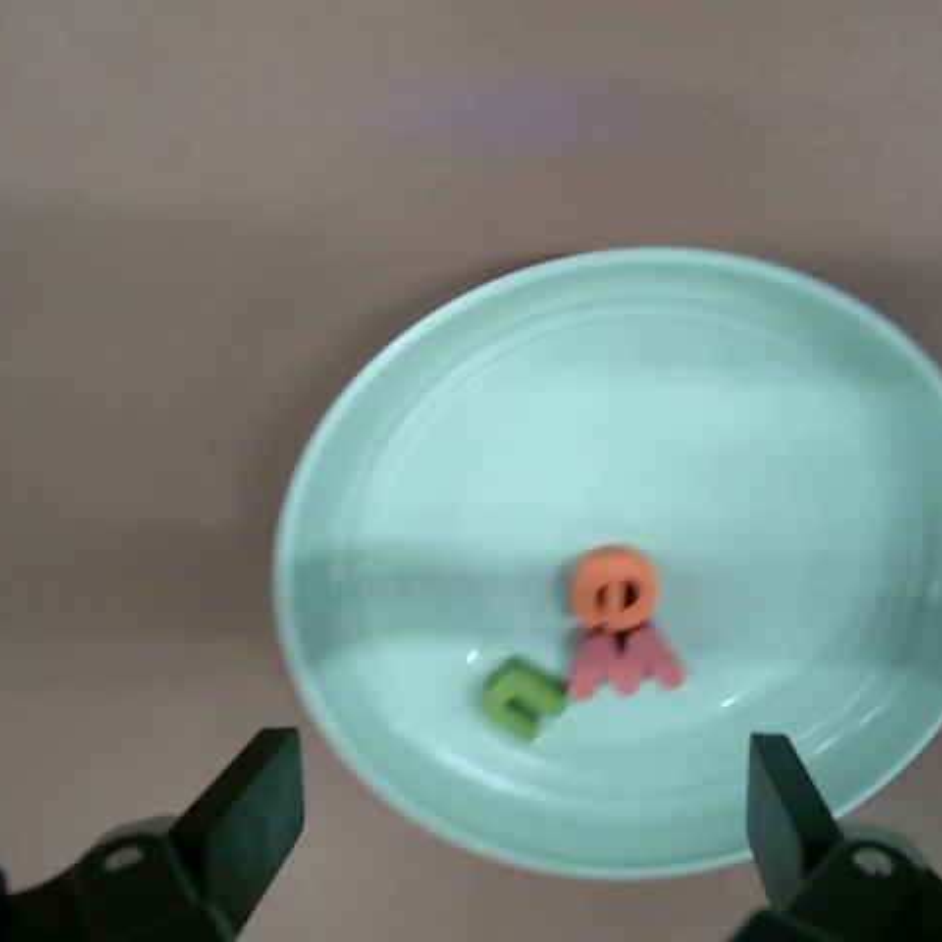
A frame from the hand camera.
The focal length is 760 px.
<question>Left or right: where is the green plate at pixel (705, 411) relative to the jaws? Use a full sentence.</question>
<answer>To line up with the green plate at pixel (705, 411), the gripper must shift right.</answer>
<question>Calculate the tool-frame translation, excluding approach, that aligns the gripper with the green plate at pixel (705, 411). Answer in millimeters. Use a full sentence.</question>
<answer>To center the green plate at pixel (705, 411) on the tool axis, the gripper moves 46mm to the right and 71mm up.</answer>
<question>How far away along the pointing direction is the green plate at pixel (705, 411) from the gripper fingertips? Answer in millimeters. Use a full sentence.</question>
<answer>Along where the gripper points, the separation between its tips and the green plate at pixel (705, 411) is 55mm.</answer>
